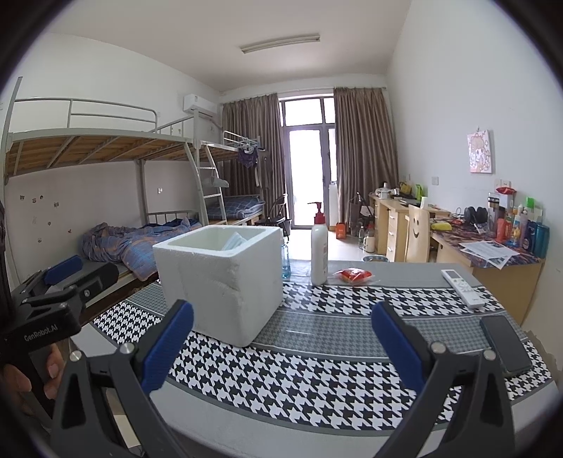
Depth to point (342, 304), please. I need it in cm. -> 40.4
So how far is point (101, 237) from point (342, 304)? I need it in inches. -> 79.9
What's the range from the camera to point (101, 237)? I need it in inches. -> 56.5
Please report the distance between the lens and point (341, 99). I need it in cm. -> 309.9
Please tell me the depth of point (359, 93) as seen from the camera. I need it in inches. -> 117.2
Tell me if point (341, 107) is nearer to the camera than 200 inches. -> yes
